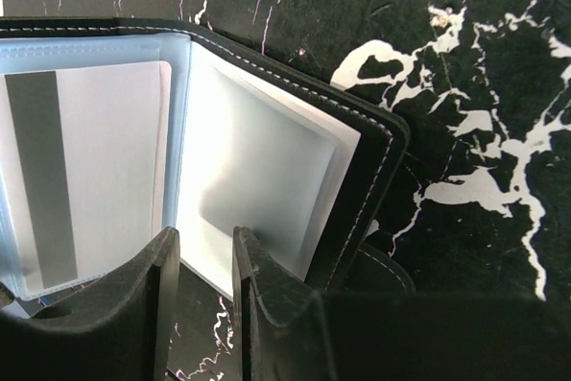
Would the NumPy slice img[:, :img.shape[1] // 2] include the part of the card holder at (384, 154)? no
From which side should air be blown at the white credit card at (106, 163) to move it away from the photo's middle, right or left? right
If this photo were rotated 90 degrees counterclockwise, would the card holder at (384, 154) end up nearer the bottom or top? top
